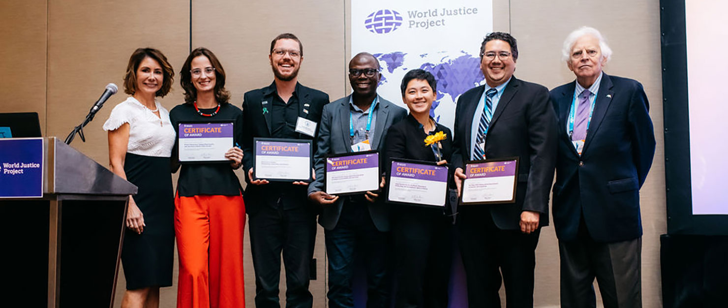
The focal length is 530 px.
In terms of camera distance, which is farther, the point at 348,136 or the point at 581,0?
the point at 581,0

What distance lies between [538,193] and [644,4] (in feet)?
6.38

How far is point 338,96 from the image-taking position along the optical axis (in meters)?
4.01

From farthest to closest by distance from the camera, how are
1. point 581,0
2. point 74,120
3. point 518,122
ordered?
point 74,120
point 581,0
point 518,122

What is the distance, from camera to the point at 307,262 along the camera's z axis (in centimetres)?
303

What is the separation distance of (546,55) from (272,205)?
2.19m

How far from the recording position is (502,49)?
9.22 ft

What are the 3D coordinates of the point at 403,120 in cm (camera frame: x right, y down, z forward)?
(22, -19, 299)

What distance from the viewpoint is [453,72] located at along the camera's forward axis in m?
3.75

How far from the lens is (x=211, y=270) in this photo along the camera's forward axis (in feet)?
9.82

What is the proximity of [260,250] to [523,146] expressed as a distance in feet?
5.08

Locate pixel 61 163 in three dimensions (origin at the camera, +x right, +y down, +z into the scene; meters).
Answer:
(-1.13, 0.03, 1.97)

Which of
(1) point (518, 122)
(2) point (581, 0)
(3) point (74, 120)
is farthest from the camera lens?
(3) point (74, 120)

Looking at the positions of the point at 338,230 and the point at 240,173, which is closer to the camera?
the point at 338,230

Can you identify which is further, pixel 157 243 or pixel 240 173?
pixel 240 173

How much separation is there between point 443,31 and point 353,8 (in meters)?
0.71

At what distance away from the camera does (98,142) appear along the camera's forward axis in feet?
14.3

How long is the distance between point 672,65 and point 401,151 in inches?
78.1

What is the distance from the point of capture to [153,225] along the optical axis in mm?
2904

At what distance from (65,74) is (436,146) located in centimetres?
333

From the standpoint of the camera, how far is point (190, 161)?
9.71 feet

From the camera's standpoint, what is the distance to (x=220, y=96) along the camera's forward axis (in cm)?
312

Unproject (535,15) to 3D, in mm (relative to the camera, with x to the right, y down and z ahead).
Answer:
(1222, -988, 3756)
